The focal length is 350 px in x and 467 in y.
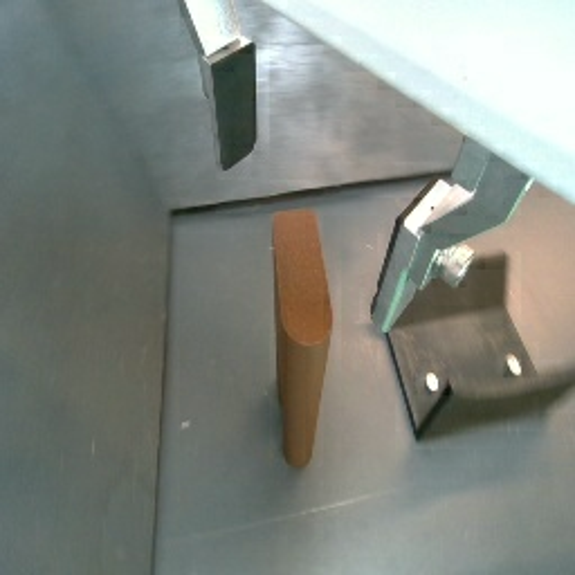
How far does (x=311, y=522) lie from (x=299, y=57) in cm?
34.6

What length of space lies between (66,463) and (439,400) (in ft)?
0.82

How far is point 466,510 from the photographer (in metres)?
0.26

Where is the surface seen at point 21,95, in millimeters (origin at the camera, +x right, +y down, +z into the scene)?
(-220, -124, 295)

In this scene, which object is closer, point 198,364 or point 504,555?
point 504,555

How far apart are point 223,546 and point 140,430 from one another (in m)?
0.09

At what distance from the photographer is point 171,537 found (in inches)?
10.09

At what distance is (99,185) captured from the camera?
0.33 metres

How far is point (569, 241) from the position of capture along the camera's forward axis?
381 millimetres

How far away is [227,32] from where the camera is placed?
12.9 centimetres

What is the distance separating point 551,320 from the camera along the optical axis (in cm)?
33.7

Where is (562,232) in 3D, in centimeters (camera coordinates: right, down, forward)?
(31.3, -4.8, 38.7)

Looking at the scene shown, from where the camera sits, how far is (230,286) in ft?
1.17

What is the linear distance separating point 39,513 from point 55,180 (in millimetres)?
194

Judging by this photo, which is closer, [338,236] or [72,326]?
[72,326]

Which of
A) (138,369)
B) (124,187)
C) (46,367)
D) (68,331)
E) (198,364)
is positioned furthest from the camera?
(124,187)

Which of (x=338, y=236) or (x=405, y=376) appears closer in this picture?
(x=405, y=376)

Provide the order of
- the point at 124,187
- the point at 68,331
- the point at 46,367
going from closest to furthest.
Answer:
the point at 46,367 → the point at 68,331 → the point at 124,187

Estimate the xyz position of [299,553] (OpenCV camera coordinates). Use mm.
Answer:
(14, 143, 252)

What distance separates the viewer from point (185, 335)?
332 millimetres

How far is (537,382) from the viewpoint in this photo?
24.7 cm

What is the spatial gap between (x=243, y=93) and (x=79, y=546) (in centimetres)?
21.9

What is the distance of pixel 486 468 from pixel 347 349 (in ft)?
0.43
